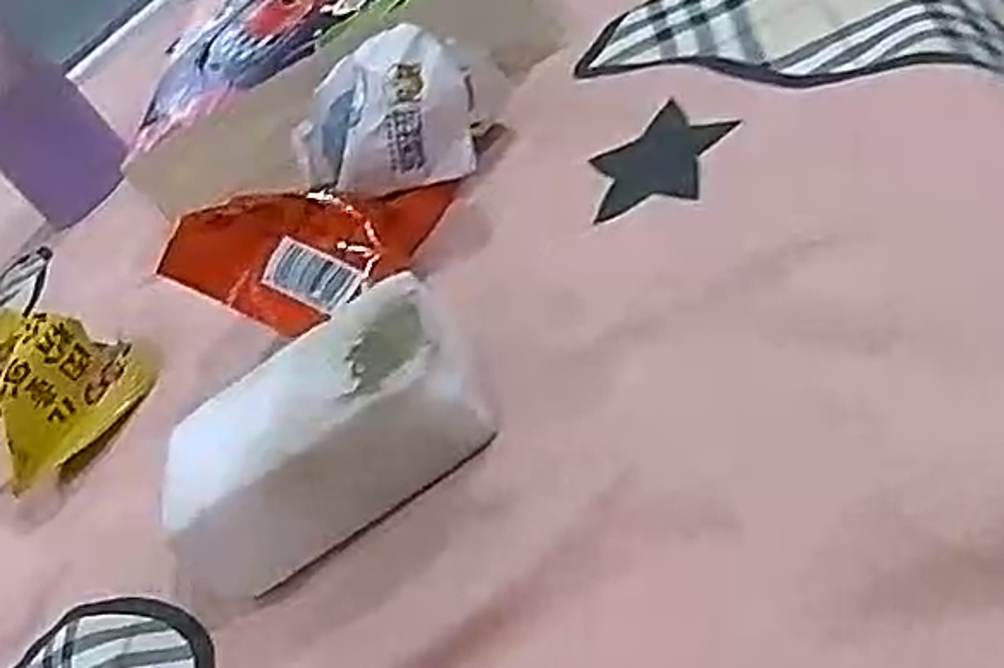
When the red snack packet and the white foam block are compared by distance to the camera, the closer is the white foam block.
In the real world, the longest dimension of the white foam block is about 8.1 centimeters.
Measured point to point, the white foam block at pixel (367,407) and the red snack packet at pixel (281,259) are 8.9 centimeters apart.
